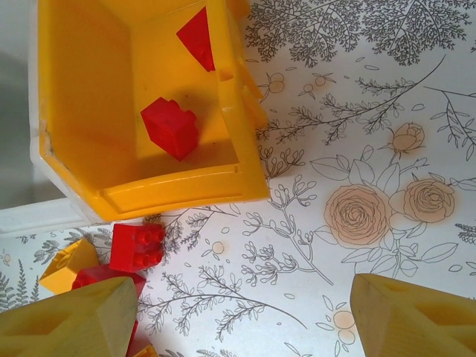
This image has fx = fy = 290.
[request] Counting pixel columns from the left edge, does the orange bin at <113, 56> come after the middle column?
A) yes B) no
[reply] B) no
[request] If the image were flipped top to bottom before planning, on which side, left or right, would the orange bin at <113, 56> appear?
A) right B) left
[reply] B) left
